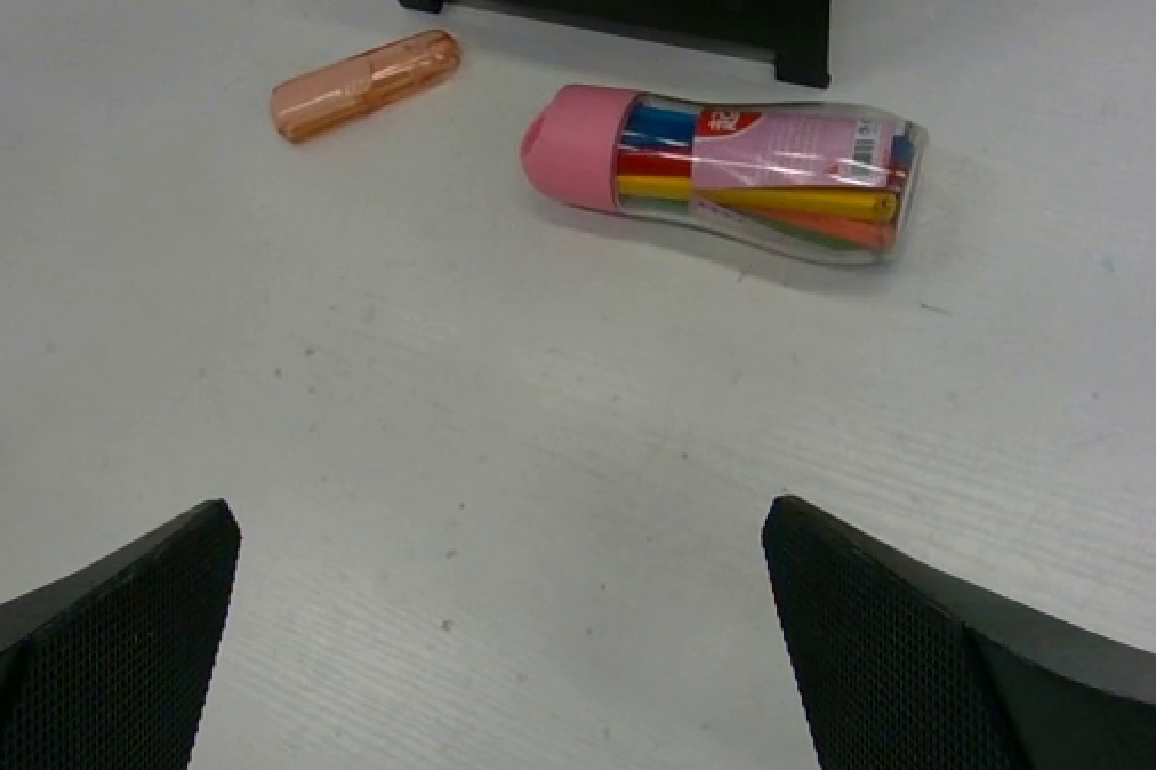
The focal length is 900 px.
Input: What's the distance from my viewpoint to the stubby orange highlighter at pixel column 364, row 83?
Output: 37.3 cm
Input: What does the stubby orange highlighter at pixel column 364, row 83 measure across?
Output: 2.5 cm
Input: Compute the real length of the stubby orange highlighter at pixel column 364, row 83.
Output: 8.5 cm
